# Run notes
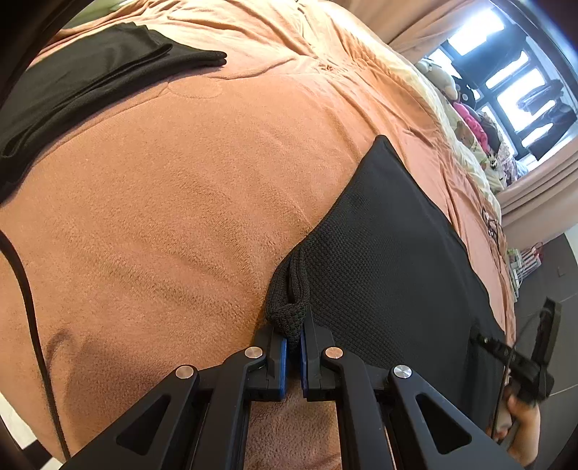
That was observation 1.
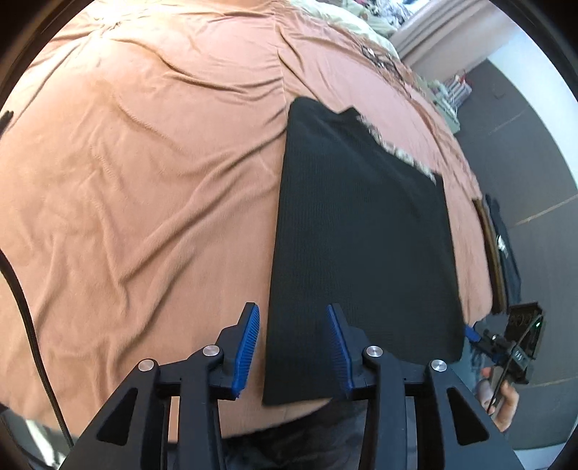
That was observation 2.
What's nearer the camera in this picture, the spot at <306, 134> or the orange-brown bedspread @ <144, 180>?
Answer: The orange-brown bedspread @ <144, 180>
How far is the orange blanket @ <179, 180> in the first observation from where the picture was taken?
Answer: 11.7 centimeters
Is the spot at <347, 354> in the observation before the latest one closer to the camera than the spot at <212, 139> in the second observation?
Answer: Yep
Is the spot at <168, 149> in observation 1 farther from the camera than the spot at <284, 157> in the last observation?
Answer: Nope
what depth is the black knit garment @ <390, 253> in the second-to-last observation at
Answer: 18.3 centimeters
